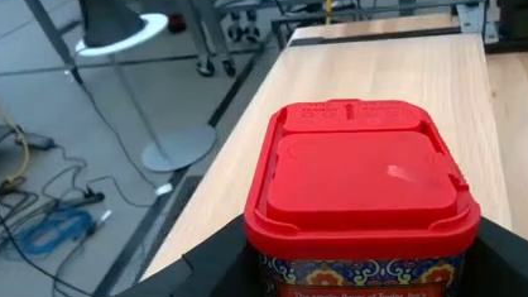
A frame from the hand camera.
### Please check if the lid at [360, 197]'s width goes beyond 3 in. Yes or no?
No.

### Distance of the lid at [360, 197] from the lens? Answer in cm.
7.9 cm.

